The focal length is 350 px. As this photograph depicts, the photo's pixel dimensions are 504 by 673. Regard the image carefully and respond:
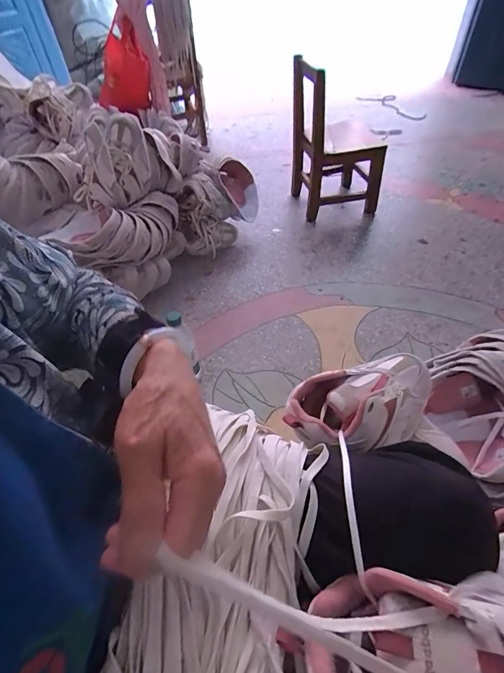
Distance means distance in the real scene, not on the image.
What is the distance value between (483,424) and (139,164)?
1038mm

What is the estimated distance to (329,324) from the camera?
3.413 feet

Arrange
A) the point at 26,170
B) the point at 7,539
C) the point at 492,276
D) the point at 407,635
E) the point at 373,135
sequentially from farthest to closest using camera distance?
the point at 373,135 → the point at 492,276 → the point at 26,170 → the point at 407,635 → the point at 7,539

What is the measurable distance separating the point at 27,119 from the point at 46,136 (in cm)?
10.4

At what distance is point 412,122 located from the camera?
202.4 centimetres

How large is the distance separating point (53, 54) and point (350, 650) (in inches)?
114.48

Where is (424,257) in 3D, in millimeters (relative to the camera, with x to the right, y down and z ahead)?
(598, -274, 1229)

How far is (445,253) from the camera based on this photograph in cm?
123.2

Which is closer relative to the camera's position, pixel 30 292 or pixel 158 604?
pixel 158 604

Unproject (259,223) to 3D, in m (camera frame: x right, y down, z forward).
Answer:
(0.031, -0.445, 1.400)

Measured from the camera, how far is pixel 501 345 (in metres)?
0.740

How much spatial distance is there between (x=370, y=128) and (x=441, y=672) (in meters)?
2.571

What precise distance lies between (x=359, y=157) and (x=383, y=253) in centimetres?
37.0

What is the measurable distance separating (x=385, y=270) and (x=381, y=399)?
2.691 ft

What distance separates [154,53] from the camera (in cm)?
155.0

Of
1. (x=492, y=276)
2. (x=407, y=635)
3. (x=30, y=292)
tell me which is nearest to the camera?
(x=407, y=635)

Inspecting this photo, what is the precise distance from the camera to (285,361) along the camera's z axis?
3.107ft

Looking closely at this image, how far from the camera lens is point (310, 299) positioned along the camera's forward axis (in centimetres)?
112.7

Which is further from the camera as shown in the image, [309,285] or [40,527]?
[309,285]

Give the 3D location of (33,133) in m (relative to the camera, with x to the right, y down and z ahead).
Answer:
(-0.710, -0.660, 1.151)

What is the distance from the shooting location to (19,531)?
0.613 feet

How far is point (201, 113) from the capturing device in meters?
1.993

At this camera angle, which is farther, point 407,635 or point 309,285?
point 309,285
